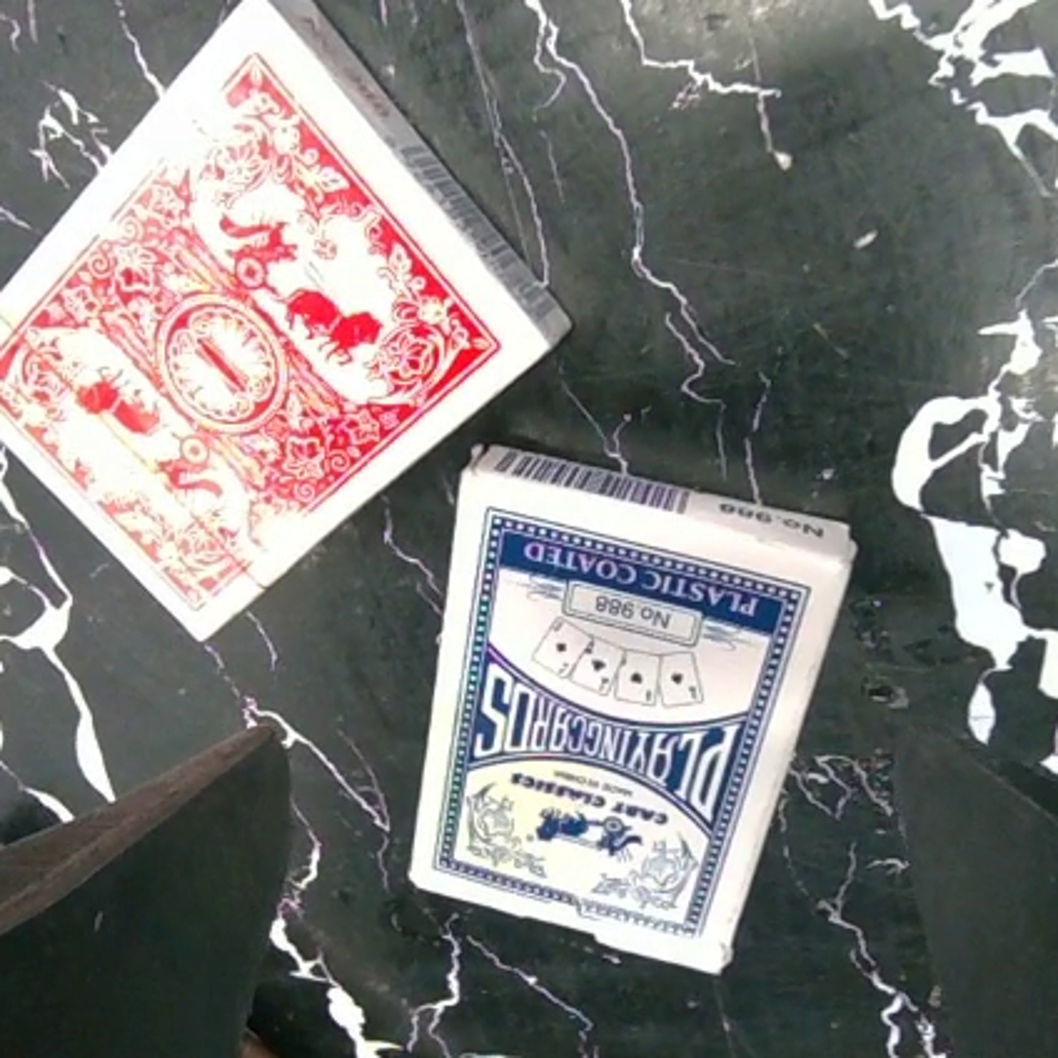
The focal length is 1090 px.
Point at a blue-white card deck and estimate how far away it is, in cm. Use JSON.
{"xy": [642, 592], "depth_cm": 18.2}
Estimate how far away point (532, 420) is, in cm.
19.1
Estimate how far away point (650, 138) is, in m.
0.168
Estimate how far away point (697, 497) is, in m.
0.185
